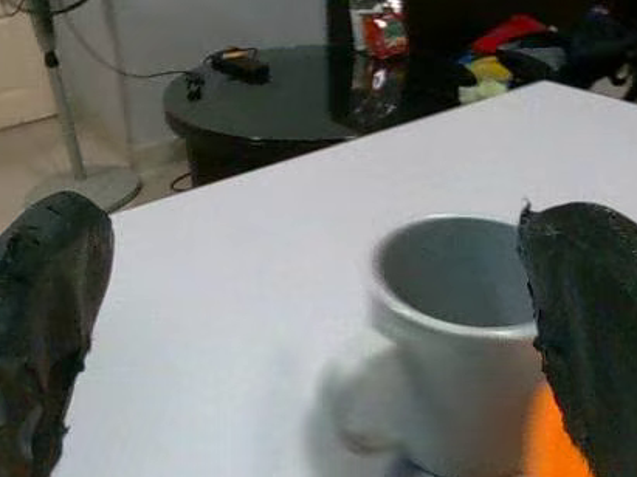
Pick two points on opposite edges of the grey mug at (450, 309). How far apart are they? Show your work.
Real span ≈ 11.0 cm
Edge pixels: (414, 462), (473, 217)
Span in pixels = sqrt((473 - 414)^2 + (462 - 217)^2) = 252 px
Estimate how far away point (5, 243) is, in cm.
7.5
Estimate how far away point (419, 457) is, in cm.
27.2
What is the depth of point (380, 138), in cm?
58.3
